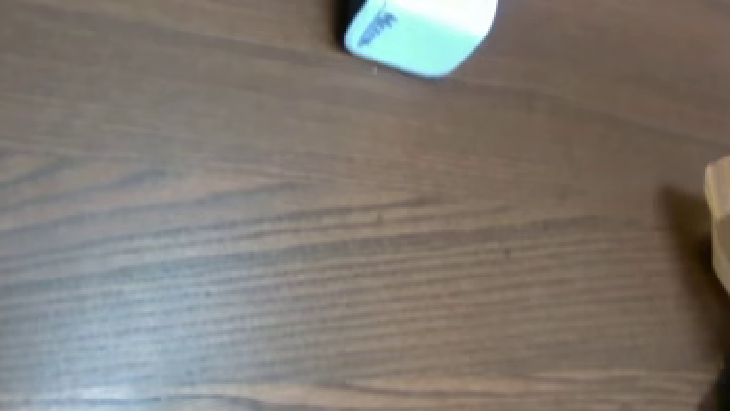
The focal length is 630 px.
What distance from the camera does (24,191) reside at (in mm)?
293

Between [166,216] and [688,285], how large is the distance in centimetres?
43.5

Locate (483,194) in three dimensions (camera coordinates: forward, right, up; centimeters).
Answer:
(45.6, 8.1, 0.6)

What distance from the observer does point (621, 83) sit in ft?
1.924

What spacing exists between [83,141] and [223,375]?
0.144 meters

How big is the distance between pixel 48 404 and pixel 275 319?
12.5 centimetres

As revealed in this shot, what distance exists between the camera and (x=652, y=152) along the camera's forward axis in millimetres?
578

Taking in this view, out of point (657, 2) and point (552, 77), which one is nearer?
point (552, 77)

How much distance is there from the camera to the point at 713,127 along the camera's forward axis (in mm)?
642

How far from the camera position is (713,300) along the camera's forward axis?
0.556 meters

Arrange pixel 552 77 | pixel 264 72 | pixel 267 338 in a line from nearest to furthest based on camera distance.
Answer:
pixel 267 338 → pixel 264 72 → pixel 552 77

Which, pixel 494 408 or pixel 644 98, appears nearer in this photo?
pixel 494 408

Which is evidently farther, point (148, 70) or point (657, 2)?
point (657, 2)

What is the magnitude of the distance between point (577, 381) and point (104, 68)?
0.369 m

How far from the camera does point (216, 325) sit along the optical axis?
32.3 cm

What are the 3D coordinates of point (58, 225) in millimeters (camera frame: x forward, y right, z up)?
(297, -154, -10)

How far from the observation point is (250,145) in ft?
1.213

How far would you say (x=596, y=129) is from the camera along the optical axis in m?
0.547

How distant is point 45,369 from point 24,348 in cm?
1.4

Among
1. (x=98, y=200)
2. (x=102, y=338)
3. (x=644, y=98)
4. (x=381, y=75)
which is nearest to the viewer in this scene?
(x=102, y=338)

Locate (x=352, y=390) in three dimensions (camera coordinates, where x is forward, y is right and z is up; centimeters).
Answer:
(35.3, -0.8, -10.6)

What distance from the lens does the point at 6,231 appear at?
0.928 ft

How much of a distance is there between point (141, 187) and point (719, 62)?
1.996ft
